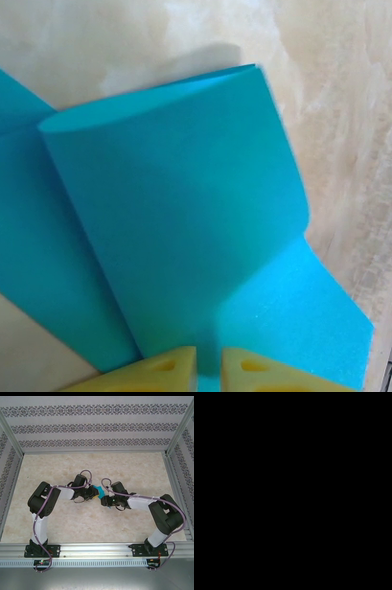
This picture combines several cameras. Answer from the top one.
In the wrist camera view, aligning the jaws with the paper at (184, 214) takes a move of 5 mm left and 40 mm up.
